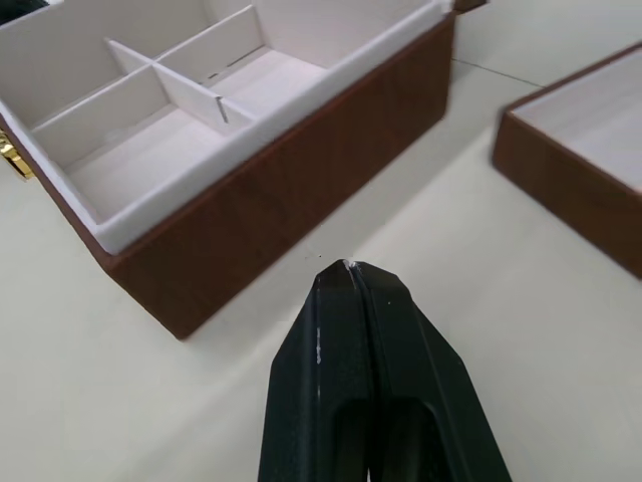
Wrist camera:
[INFO] depth order the point at (211,455) vs the point at (425,187) - farther: the point at (425,187)
[INFO] the point at (172,249) depth (from camera): 0.123m
[INFO] the point at (172,249) → the point at (206,352) length: 0.045m
[INFO] farther one between the point at (413,255) and the point at (270,166): the point at (413,255)
[INFO] depth to the point at (390,129): 0.173m
